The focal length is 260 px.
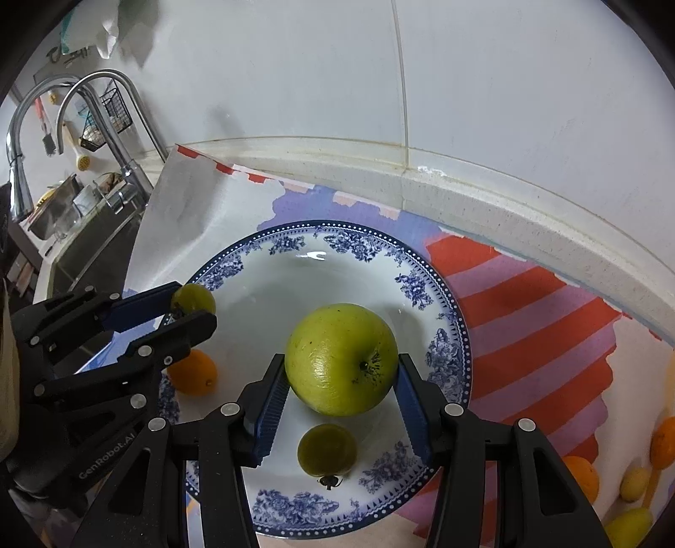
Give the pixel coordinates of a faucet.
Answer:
[106, 127]

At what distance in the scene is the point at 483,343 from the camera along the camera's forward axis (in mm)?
138

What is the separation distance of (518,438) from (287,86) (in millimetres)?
272

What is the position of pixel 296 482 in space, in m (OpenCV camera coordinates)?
(-0.023, 0.099, 0.105)

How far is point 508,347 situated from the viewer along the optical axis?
13.3cm

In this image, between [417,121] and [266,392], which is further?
[417,121]

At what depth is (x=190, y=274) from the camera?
22.5 cm

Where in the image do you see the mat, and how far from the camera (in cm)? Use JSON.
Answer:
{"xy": [527, 321], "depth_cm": 13.8}

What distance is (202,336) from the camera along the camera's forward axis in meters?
0.125

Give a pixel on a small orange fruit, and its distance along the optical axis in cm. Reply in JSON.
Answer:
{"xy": [194, 373], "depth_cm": 13.2}

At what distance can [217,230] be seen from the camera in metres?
0.253

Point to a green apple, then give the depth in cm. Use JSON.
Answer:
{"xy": [342, 358], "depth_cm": 9.0}

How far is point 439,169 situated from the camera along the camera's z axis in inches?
6.64

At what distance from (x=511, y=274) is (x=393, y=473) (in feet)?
0.482

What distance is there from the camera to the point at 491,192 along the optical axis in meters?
0.153

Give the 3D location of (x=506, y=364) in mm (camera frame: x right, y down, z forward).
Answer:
(99, 45, 128)

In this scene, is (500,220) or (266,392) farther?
(500,220)

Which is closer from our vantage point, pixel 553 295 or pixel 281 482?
pixel 281 482

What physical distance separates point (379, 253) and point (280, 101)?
0.564 ft

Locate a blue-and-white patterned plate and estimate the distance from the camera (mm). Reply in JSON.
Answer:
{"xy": [443, 295], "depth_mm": 149}

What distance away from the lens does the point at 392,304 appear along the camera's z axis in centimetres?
15.8

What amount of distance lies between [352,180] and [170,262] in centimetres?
21.5
